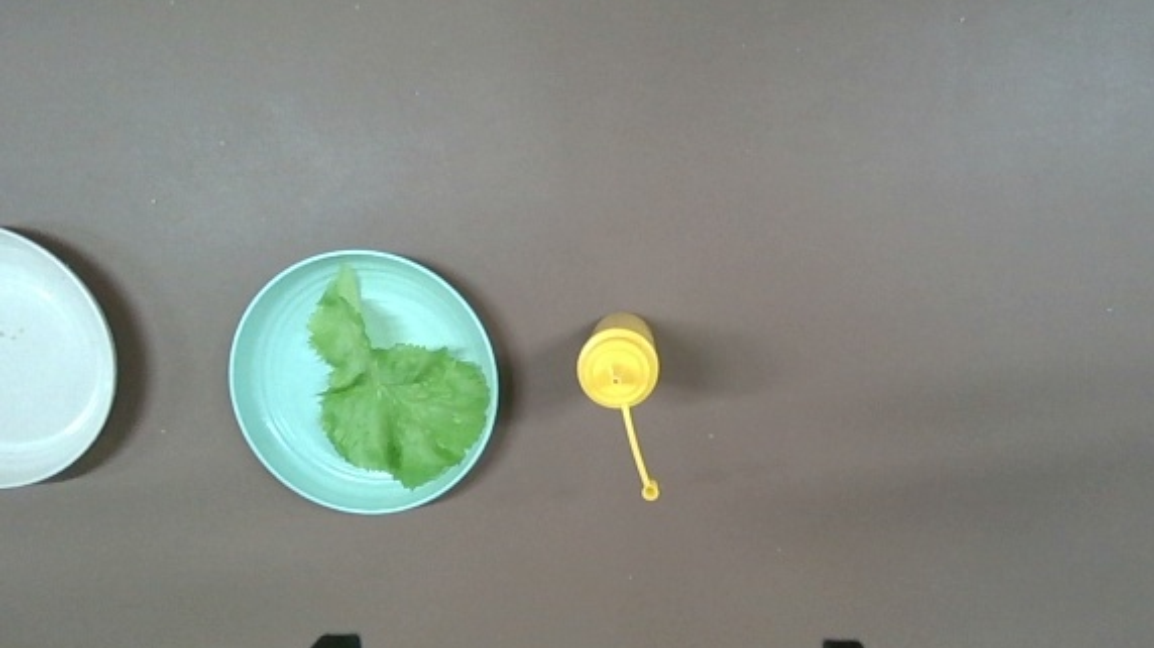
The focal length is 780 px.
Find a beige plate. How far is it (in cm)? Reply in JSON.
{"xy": [31, 362], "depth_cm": 57.7}
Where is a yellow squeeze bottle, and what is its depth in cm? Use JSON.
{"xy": [618, 362], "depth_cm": 44.7}
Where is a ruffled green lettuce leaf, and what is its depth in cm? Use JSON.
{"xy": [404, 400], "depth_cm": 58.6}
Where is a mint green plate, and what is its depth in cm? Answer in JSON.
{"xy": [273, 392], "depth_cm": 59.1}
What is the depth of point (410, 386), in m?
0.583
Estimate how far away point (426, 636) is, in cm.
63.8
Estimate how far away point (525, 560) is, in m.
0.627
